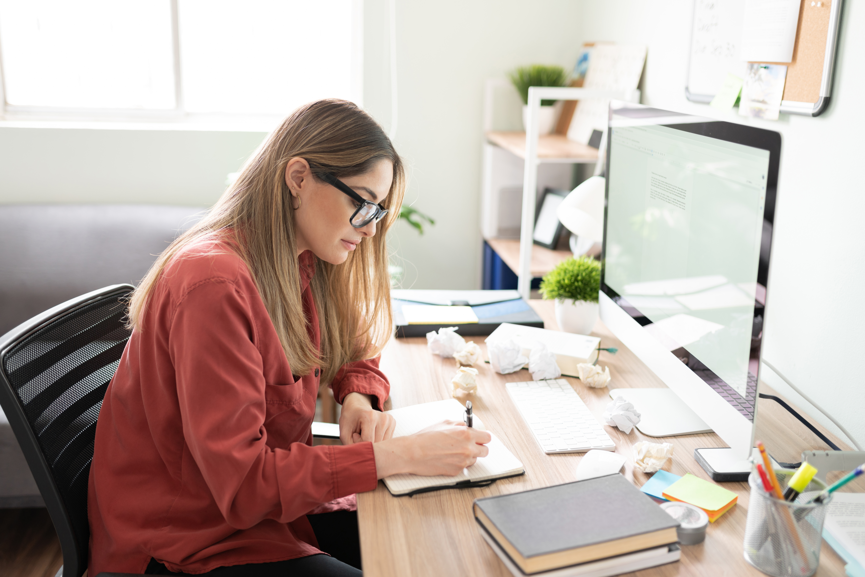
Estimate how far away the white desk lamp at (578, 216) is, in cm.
152.1
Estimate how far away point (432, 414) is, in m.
0.934
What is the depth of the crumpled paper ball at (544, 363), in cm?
124.5
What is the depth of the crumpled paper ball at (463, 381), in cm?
118.0
